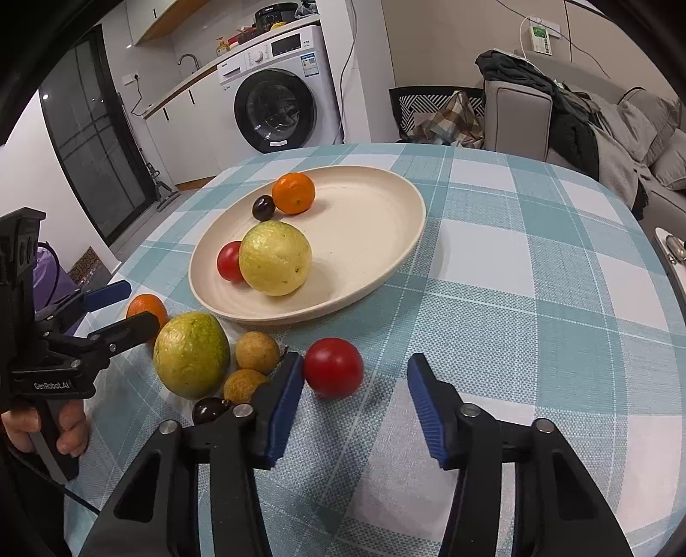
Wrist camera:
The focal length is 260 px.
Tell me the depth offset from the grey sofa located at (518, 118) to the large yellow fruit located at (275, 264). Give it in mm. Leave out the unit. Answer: -394
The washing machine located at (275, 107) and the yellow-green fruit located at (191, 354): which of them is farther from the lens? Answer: washing machine
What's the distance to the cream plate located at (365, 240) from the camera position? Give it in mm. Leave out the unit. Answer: 202
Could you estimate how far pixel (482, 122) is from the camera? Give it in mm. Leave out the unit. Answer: 1099
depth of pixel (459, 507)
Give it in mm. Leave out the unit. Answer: 42
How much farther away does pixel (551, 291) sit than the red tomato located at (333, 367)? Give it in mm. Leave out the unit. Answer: 36
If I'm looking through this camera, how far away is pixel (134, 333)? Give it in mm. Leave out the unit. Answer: 121
